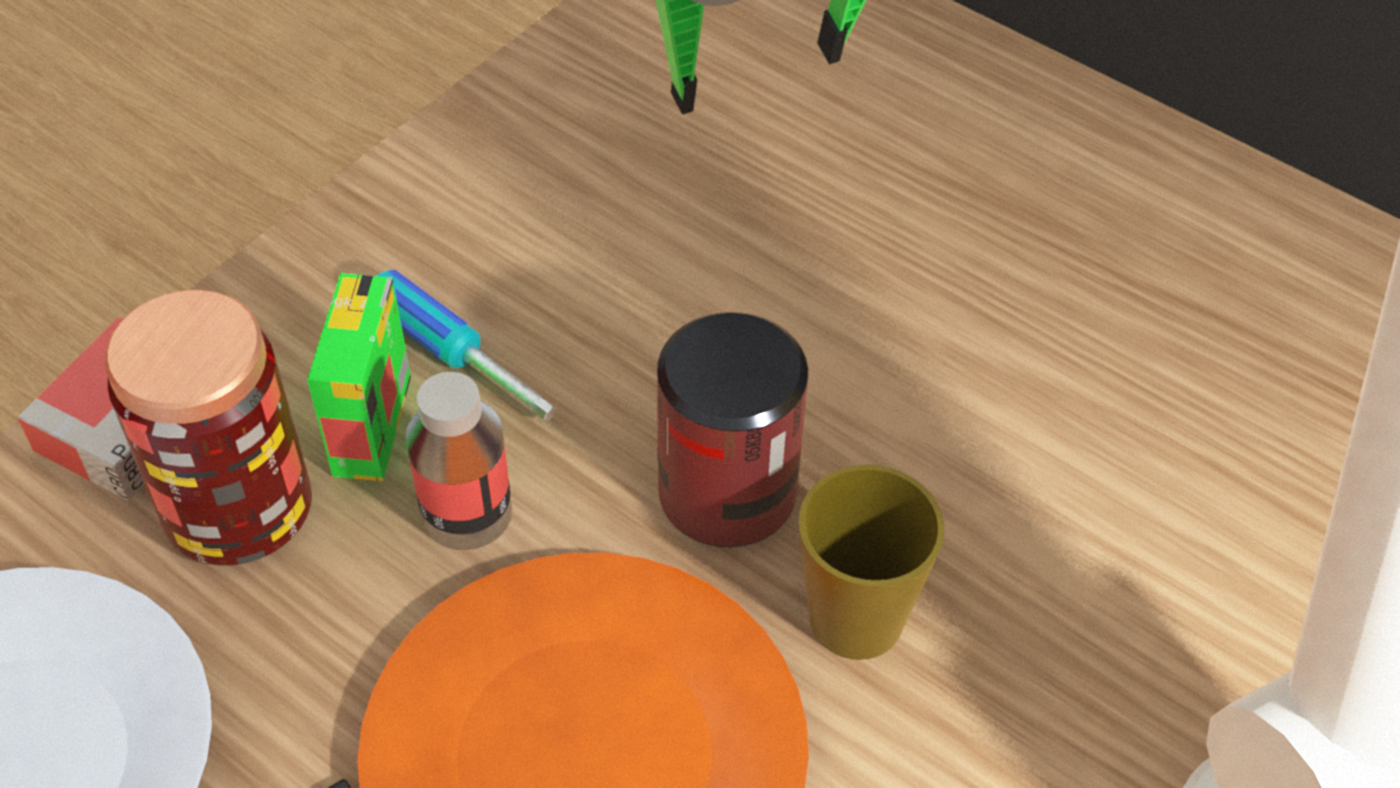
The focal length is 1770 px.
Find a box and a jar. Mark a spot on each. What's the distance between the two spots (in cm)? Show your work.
Box: pixel (360, 377), depth ≈ 88.3 cm
Jar: pixel (209, 426), depth ≈ 82.2 cm
Difference in the image plane ≈ 6.3 cm
Depth difference = 88.3 - 82.2 = 6.1 cm
Straight-line distance = sqrt(difference in the image plane^2 + depth difference^2) = sqrt(6.3^2 + 6.1^2) = 8.8 cm
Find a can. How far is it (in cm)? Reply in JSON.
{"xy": [730, 427], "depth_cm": 84.0}
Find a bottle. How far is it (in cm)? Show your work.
Location: (458, 464)
Edge pixels: (411, 468), (505, 453)
Apparent size = sqrt((505 - 411)^2 + (468 - 453)^2) = 95 px
True size ≈ 4.7 cm
Distance = focal length * true size / apparent size = 1770 * 4.7 / 95 = 87.6 cm
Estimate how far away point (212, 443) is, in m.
0.828
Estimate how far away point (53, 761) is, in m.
0.841
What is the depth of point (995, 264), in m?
1.050
